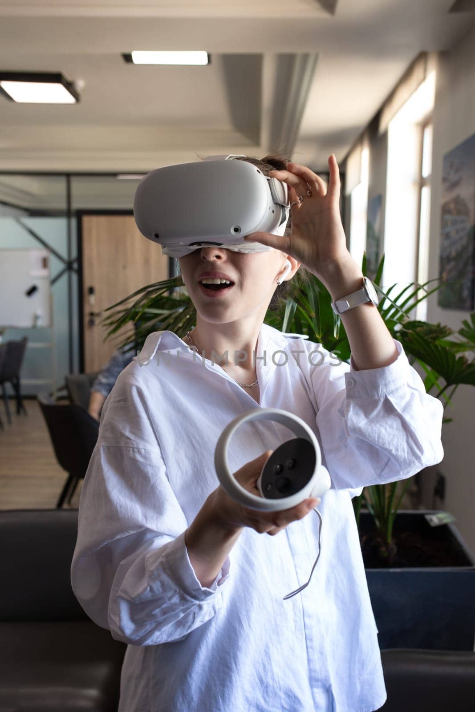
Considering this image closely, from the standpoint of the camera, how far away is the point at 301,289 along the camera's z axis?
64.3 inches

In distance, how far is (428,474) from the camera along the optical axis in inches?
162

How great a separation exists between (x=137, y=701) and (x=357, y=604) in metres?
0.36

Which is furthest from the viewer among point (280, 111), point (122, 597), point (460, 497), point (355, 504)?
point (280, 111)

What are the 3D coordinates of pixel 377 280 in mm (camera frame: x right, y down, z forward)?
(375, -202, 1628)

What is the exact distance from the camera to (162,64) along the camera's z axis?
445cm

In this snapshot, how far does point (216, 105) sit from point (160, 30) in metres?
3.03

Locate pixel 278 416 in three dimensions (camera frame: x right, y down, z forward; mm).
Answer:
(42, 63, 633)

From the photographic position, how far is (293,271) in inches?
40.4

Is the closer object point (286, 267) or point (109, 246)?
point (286, 267)

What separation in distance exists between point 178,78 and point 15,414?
4473mm

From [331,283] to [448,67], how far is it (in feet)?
11.4

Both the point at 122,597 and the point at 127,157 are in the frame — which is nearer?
the point at 122,597

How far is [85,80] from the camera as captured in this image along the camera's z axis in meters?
5.54

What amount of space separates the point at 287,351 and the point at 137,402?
320 millimetres

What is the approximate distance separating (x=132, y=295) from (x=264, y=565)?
1.02 metres

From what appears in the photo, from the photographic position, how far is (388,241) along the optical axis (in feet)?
16.7

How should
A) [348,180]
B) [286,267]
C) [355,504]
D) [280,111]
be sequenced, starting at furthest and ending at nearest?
[348,180] → [280,111] → [355,504] → [286,267]

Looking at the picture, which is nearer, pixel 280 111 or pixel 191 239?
pixel 191 239

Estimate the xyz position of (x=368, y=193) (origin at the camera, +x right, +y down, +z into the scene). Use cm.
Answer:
(133, -164, 616)

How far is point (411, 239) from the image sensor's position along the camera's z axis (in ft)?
16.8

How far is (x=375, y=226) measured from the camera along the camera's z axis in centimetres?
558

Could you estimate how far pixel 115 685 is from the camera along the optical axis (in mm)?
1662
